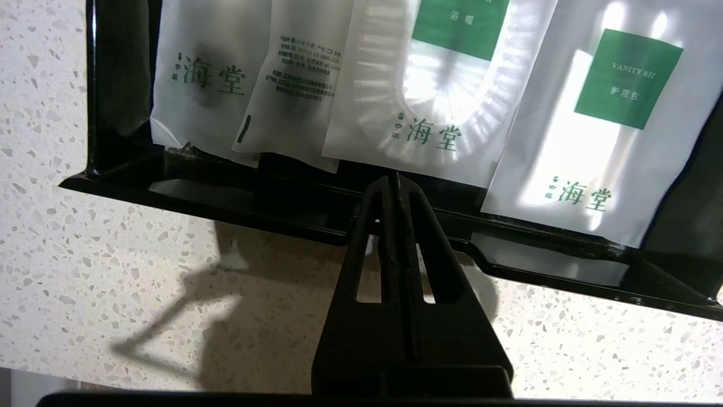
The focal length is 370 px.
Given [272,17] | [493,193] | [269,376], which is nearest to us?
[272,17]

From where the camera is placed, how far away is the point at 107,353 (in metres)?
0.17

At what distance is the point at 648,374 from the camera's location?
18.6 centimetres

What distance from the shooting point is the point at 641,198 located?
6.08 inches

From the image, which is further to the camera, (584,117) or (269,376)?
(269,376)

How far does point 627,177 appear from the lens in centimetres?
15.2

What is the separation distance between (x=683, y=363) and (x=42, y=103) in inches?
12.34

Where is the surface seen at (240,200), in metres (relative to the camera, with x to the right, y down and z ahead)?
(-0.044, -0.003, 0.134)

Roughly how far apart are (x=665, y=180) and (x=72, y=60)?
242 mm

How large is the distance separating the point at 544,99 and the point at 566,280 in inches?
2.70

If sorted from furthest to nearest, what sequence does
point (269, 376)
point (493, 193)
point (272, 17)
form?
1. point (269, 376)
2. point (493, 193)
3. point (272, 17)

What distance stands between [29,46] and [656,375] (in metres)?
0.32

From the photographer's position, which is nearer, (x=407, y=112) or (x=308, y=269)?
(x=407, y=112)

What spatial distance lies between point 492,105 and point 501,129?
0.01m

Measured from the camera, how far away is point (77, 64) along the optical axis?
0.456 ft

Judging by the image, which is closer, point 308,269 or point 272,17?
point 272,17

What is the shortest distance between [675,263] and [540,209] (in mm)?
60

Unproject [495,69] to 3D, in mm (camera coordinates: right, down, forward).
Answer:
(49, -51, 136)

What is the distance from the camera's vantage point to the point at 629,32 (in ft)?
0.43

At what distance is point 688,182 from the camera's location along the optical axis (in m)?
0.15

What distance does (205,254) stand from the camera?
16.2 centimetres

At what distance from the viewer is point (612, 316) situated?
6.96 inches

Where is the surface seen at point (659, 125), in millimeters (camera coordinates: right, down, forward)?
(118, -33, 145)
